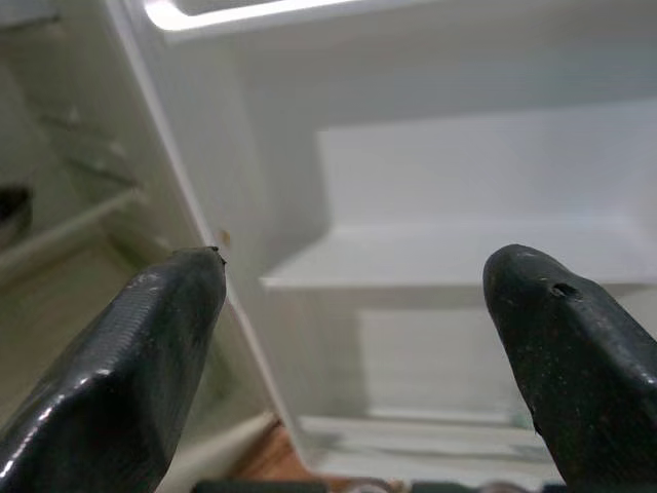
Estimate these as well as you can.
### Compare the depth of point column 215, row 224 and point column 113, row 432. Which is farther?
Point column 215, row 224

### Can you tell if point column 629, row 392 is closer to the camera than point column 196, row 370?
Yes

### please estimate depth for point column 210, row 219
29.2 centimeters

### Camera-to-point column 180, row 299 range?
7.5 centimeters

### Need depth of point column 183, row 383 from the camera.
7.7 centimeters

